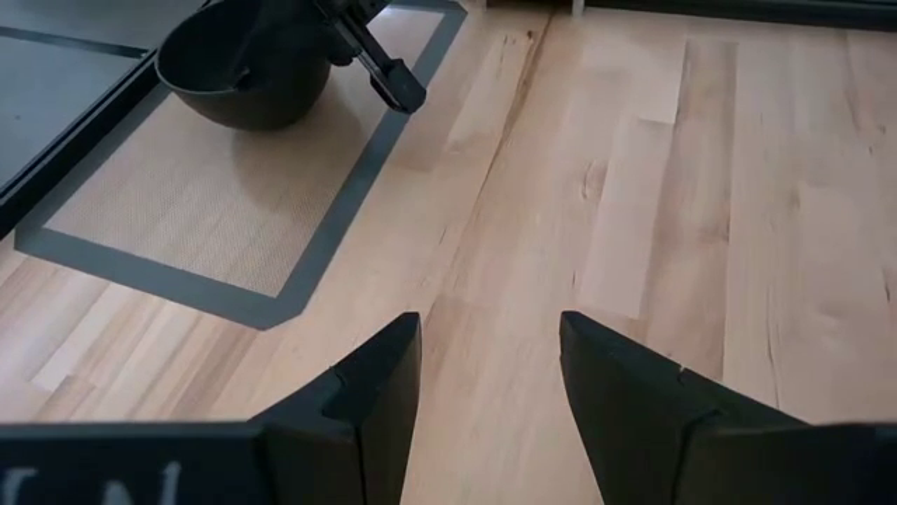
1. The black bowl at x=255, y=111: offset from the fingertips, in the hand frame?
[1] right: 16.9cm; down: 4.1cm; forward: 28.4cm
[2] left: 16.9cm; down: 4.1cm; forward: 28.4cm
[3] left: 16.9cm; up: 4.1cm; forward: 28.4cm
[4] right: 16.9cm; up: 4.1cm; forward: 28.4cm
[3]
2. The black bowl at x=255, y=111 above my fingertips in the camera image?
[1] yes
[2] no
[1]
